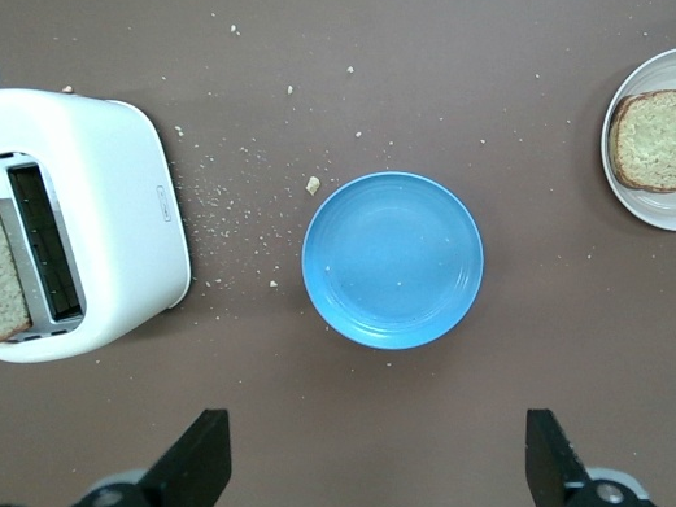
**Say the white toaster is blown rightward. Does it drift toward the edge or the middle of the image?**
the middle

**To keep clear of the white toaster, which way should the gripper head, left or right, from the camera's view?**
right

